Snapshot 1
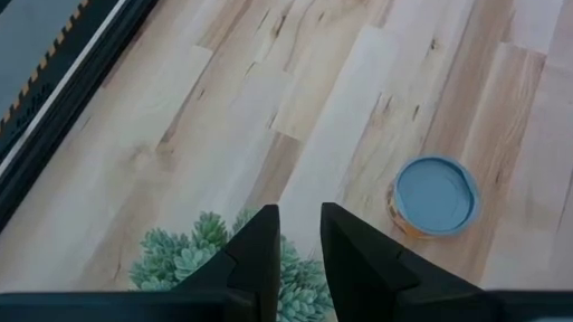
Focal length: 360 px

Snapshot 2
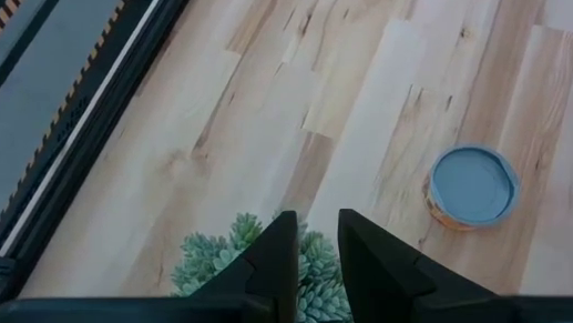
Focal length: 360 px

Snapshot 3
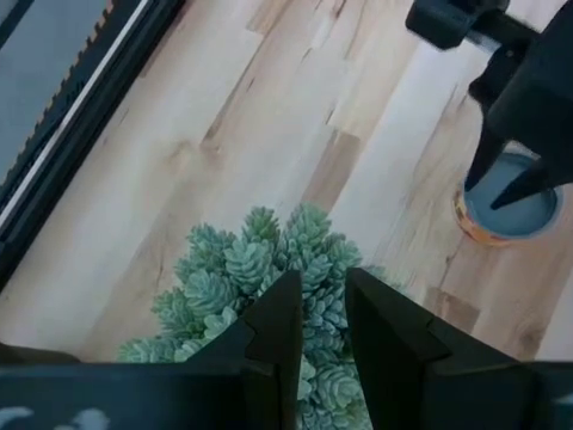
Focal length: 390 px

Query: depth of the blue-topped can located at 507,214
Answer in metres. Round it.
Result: 0.26
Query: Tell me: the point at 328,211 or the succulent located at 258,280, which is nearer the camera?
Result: succulent located at 258,280
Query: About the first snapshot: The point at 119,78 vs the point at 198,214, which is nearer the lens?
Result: point at 198,214
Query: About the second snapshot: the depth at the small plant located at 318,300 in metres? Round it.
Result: 0.19
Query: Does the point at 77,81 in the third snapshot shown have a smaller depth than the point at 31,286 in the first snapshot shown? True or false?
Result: False.
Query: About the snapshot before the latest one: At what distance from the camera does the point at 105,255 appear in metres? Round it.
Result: 0.34
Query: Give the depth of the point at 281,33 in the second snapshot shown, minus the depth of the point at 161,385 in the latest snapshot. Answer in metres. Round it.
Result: 0.36
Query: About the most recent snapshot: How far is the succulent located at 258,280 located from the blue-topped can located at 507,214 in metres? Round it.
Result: 0.19
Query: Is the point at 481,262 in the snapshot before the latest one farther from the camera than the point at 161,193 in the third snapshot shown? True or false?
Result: False.
